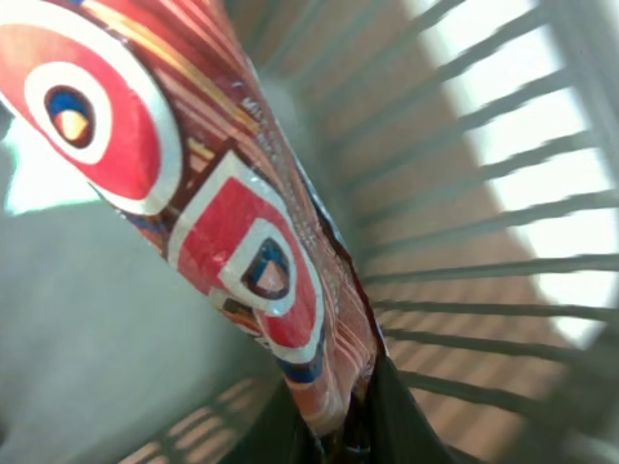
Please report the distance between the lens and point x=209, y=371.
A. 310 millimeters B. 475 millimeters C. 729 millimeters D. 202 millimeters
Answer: A.
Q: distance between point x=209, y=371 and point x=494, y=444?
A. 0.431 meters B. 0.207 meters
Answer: B.
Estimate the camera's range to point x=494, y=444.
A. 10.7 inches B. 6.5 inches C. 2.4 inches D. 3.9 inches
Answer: B.
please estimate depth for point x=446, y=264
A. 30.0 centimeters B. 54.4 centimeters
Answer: A.
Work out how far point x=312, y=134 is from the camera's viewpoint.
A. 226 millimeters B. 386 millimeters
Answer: B.
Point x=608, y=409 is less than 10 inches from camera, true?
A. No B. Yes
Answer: B.
